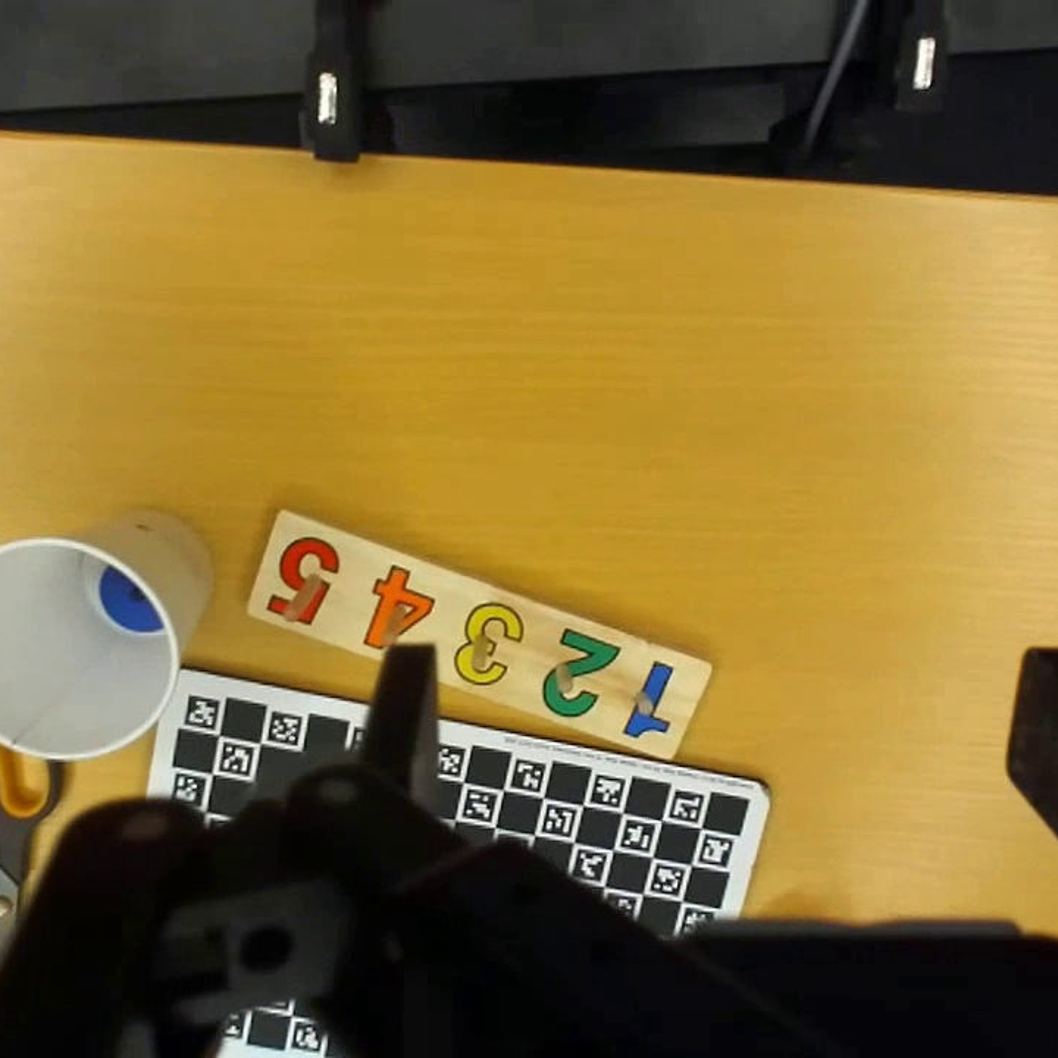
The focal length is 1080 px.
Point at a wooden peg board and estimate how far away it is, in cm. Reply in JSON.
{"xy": [381, 585], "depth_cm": 49.6}
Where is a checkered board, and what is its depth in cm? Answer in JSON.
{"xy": [642, 825], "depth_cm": 52.9}
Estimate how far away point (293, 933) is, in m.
0.114
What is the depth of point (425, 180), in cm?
46.2
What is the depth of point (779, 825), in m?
0.538
